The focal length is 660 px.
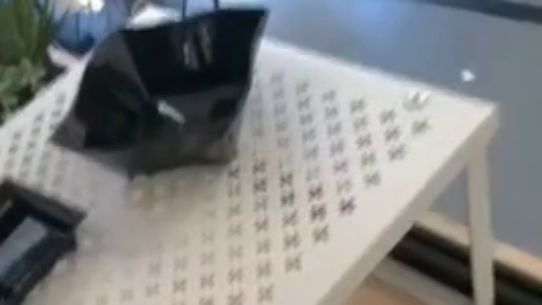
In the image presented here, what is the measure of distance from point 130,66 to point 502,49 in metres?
1.846

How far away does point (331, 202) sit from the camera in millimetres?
267

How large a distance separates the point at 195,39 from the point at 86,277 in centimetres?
12.8

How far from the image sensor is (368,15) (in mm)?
2352

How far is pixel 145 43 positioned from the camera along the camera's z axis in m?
0.333

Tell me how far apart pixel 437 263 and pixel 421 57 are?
1763 millimetres

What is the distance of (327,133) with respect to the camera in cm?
29.6

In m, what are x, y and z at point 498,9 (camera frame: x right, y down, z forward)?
(0.667, -0.418, 2.149)

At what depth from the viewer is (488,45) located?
6.722ft

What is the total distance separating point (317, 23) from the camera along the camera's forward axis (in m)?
2.415

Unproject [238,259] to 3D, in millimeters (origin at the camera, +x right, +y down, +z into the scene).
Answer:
(-13, 42, 256)

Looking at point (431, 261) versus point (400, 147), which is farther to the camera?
point (431, 261)

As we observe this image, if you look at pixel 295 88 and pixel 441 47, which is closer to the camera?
pixel 295 88

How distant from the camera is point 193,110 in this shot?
33.6cm

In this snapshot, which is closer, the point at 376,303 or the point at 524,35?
the point at 376,303

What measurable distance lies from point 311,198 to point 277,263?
1.34 inches

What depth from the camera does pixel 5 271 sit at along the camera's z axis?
0.274m

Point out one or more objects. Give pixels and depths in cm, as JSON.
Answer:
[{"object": "small green plant", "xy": [3, 23], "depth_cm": 59.3}]
